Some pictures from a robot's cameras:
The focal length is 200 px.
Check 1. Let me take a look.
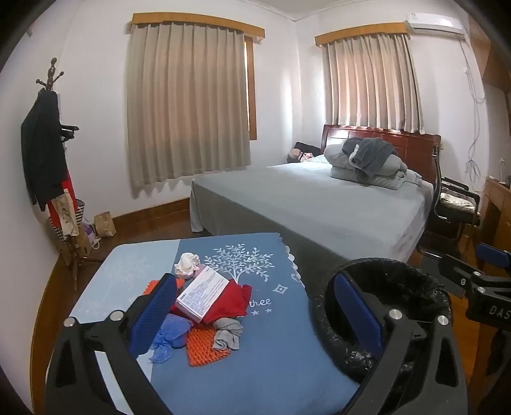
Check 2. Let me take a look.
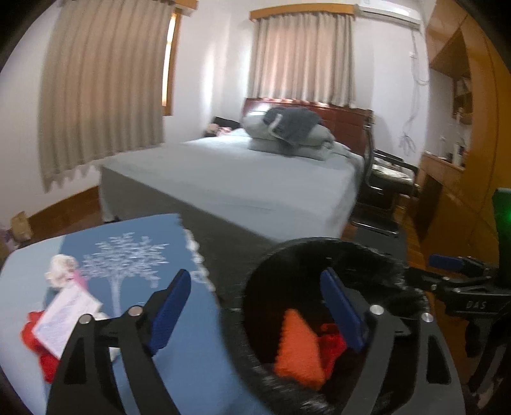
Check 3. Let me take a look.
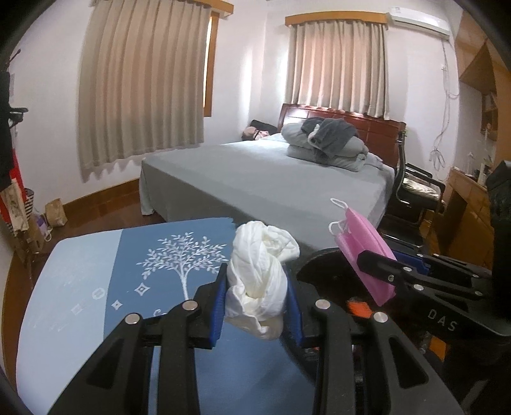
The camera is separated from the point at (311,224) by 66.5 cm.
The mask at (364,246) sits 14.7 cm from the camera.
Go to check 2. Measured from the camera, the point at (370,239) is 130.5 cm away.
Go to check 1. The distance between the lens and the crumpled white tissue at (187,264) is 43.8 cm.
